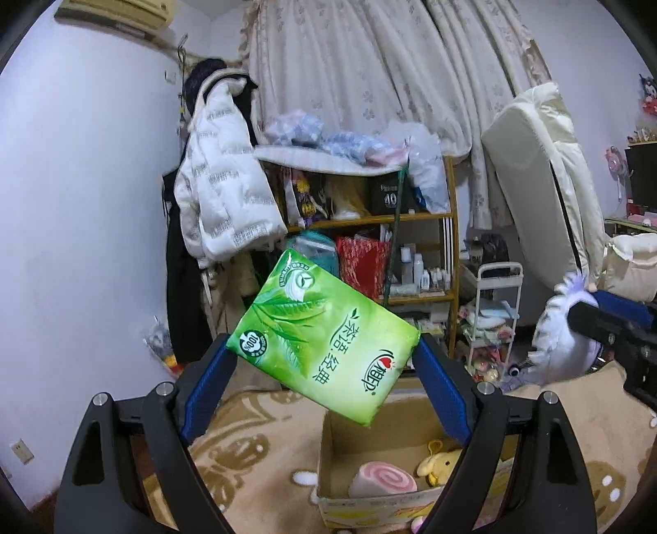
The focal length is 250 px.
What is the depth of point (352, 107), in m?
1.090
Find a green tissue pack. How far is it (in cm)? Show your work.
Pixel: (325, 333)
Opposite edges: (293, 391), (357, 290)
Apparent span = sqrt((357 - 293)^2 + (391 - 290)^2) = 120 px
Actual span ≈ 5.0 cm
Depth = focal length * actual span / apparent span = 250 * 5.0 / 120 = 10.4 cm
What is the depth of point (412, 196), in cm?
91.8
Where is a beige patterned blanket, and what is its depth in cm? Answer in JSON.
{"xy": [255, 452], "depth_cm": 33.1}
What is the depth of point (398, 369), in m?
0.099
